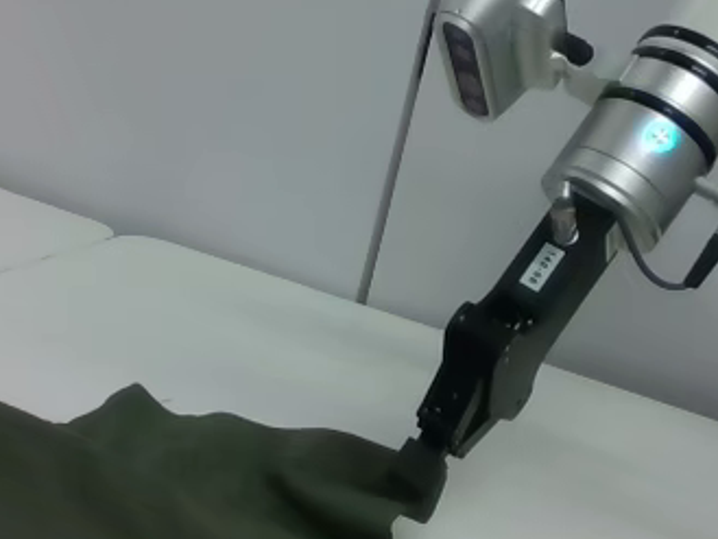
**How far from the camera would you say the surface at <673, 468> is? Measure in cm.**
71.6

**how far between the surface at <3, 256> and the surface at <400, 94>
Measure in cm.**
26.1

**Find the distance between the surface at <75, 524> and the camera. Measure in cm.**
50.2

